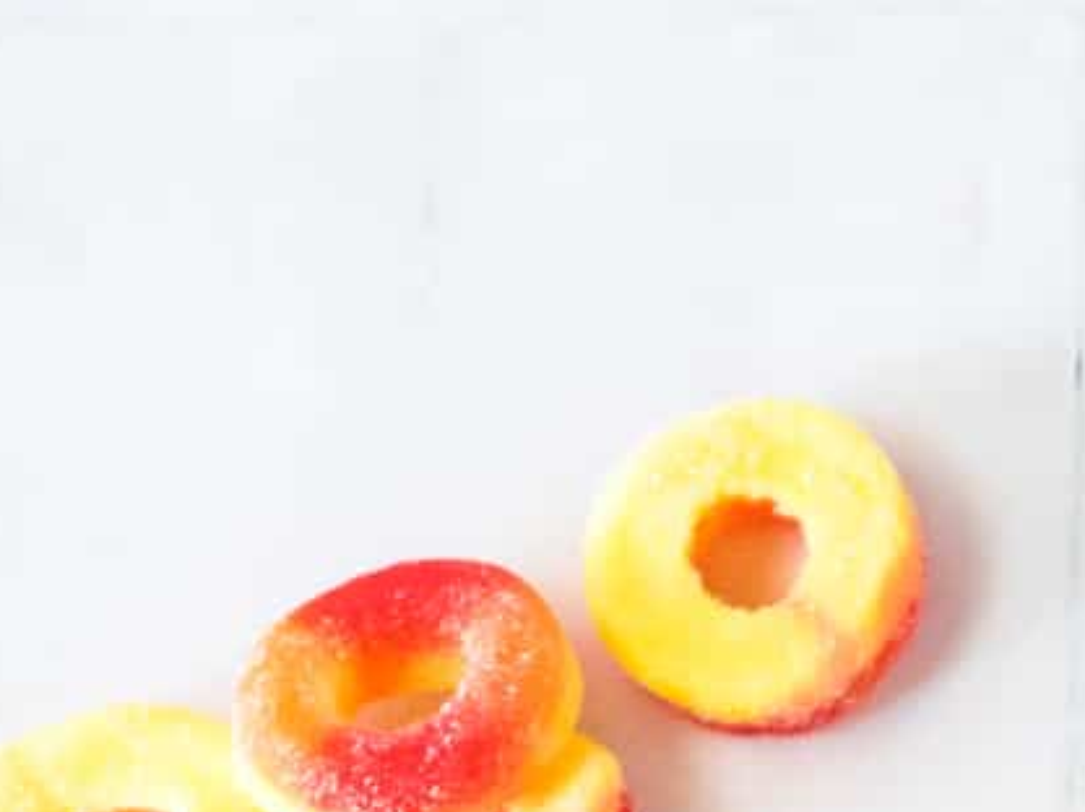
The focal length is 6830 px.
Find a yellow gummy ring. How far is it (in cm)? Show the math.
Position in the image: (737, 625)
Endpoints: (602, 638), (906, 493)
Size in pixels = √((906 − 602)² + (638 − 493)²) = 337 px
Physical size ≈ 3.6 cm
Distance = focal length × physical size ÷ size in pixels = 6830 × 3.6 ÷ 337 = 73.0 cm
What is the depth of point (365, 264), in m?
0.761
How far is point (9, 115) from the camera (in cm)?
77.0
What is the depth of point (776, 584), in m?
0.750
